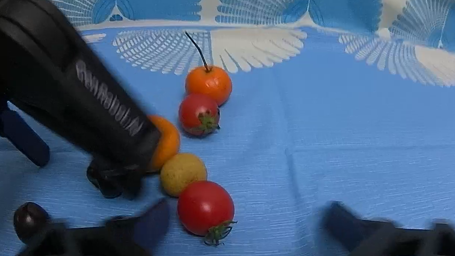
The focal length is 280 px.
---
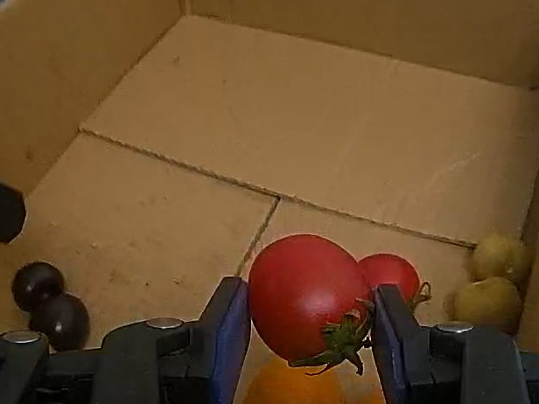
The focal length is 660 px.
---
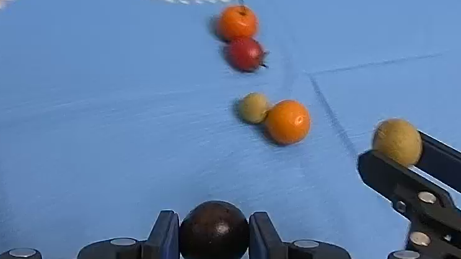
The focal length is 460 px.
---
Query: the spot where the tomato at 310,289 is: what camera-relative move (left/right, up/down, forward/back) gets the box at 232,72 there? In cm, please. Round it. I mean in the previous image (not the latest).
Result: 5 centimeters right, then 7 centimeters down, then 28 centimeters back.
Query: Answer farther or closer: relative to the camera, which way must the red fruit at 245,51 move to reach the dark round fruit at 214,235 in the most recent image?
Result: Closer.
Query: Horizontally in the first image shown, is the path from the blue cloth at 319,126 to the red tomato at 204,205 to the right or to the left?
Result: Left.
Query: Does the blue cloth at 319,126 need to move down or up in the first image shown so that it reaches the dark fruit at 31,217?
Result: Down.
